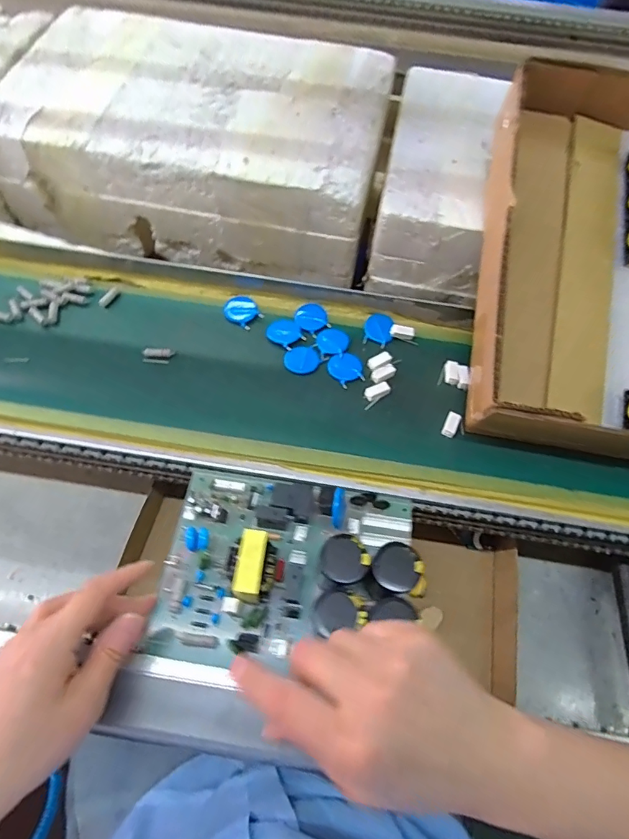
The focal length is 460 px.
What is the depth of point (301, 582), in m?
0.311
